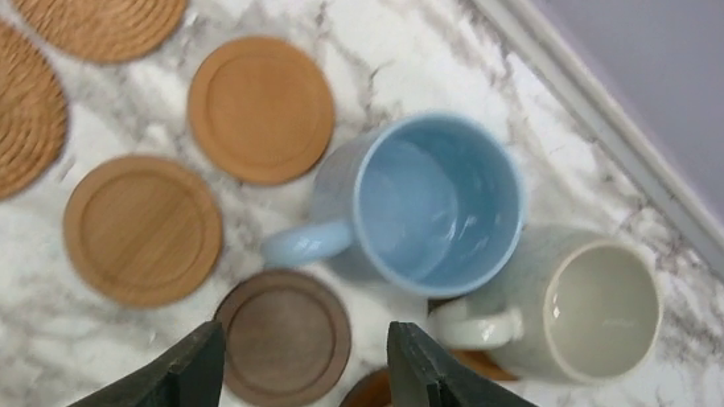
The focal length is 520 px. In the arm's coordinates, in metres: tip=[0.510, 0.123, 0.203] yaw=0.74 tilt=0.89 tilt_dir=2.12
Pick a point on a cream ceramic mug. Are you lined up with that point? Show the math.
Cream ceramic mug: at (570, 311)
Going straight down, the gripper lands at: (249, 293)
Offset right in the picture ≈ 0.187 m
Offset up in the picture ≈ -0.011 m
Picture right, in the arm's axes = (cos(yaw), sin(yaw)) = (cos(0.74), sin(0.74)) = (0.738, 0.674)
Picture up, in the arm's axes = (-sin(yaw), cos(yaw)) = (-0.674, 0.738)
Move = offset right * picture right + offset up * picture up = 0.187 * (0.738, 0.674) + (-0.011) * (-0.674, 0.738) = (0.145, 0.118) m
New position = tip + move = (0.510, 0.123) + (0.145, 0.118) = (0.655, 0.241) m
Length of the move = sqrt(0.145^2 + 0.118^2) = 0.187 m
Lined up (within 0.02 m)? 0.187 >= 0.02, so no
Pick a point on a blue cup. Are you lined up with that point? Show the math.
Blue cup: at (416, 208)
Going straight down, the gripper lands at: (249, 293)
Offset right in the picture ≈ 0.109 m
Offset up in the picture ≈ 0.055 m
Picture right, in the arm's axes = (cos(yaw), sin(yaw)) = (cos(0.74), sin(0.74)) = (0.738, 0.674)
Picture up, in the arm's axes = (-sin(yaw), cos(yaw)) = (-0.674, 0.738)
Move = offset right * picture right + offset up * picture up = 0.109 * (0.738, 0.674) + 0.055 * (-0.674, 0.738) = (0.043, 0.114) m
New position = tip + move = (0.510, 0.123) + (0.043, 0.114) = (0.553, 0.237) m
Length of the move = sqrt(0.043^2 + 0.114^2) = 0.122 m
Lined up (within 0.02 m)? 0.122 >= 0.02, so no
